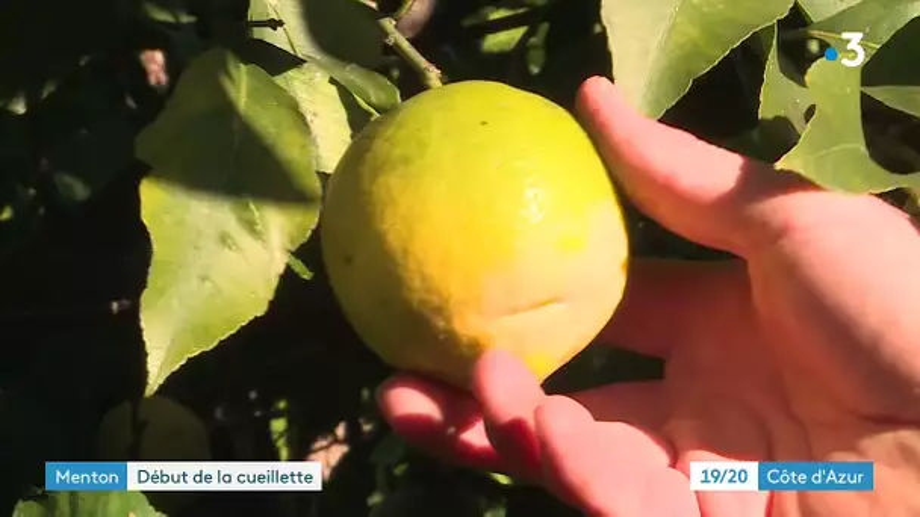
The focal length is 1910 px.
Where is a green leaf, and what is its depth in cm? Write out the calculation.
Position in the image: (221, 204)
Opposite edges: (152, 392), (251, 65)
Size in pixels = √((251 − 152)² + (392 − 65)²) = 342 px
Real size ≈ 8.5 cm
Depth = focal length × real size ÷ size in pixels = 1910 × 8.5 ÷ 342 = 47.5 cm
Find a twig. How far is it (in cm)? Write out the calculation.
Position in the image: (410, 53)
Opposite edges: (380, 18), (439, 85)
Size in pixels = √((439 − 380)² + (85 − 18)²) = 89 px
Real size ≈ 2.5 cm
Depth = focal length × real size ÷ size in pixels = 1910 × 2.5 ÷ 89 = 53.7 cm
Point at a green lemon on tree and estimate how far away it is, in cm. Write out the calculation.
Position in the image: (475, 232)
Opposite edges: (324, 204), (627, 259)
Size in pixels = √((627 − 324)² + (259 − 204)²) = 308 px
Real size ≈ 7.8 cm
Depth = focal length × real size ÷ size in pixels = 1910 × 7.8 ÷ 308 = 48.4 cm
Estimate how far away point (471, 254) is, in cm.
47.3
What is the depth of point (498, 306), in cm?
47.7
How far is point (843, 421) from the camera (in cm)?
52.1
